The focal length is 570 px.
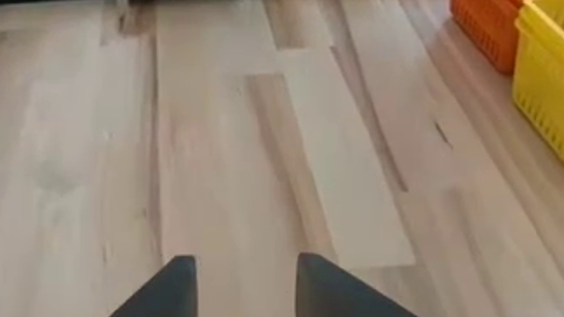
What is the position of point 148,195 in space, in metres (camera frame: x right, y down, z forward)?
(-0.080, 0.022, 0.328)

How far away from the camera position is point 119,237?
0.305 m

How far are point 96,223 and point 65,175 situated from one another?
4.7cm

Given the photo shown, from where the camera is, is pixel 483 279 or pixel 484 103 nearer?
pixel 483 279

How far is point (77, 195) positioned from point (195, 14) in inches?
8.45

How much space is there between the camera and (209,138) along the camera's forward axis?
36.8 cm

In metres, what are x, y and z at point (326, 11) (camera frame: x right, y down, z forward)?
(0.035, -0.123, 0.489)

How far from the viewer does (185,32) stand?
1.501 ft

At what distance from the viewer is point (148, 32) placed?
45.5cm

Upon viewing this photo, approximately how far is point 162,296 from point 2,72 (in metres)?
0.389

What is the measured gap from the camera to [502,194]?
1.148 feet

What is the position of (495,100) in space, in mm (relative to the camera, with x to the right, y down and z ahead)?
(143, -39, 414)

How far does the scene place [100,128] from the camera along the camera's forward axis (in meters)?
0.368

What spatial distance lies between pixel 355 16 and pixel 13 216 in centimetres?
31.7

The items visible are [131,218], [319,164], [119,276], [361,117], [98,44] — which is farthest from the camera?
[98,44]

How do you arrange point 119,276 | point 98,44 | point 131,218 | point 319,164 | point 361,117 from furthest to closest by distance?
point 98,44
point 361,117
point 319,164
point 131,218
point 119,276

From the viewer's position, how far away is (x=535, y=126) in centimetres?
39.5

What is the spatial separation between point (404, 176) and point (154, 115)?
16.7 centimetres

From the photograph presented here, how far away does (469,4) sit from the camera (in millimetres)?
456

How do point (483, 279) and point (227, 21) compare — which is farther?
point (227, 21)

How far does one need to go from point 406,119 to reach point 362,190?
0.076m

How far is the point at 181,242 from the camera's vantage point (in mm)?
306

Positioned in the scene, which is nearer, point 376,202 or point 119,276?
point 119,276
